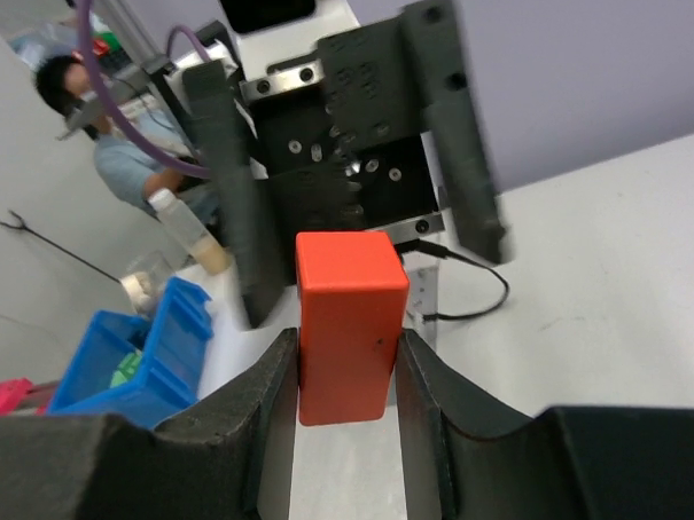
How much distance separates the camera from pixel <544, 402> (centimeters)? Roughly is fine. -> 39
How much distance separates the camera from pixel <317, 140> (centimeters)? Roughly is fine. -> 20
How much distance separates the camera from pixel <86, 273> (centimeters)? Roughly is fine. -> 232
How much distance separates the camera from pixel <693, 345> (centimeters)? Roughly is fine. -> 37
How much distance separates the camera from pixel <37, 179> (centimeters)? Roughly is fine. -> 218
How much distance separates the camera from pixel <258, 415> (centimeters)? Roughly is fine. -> 8
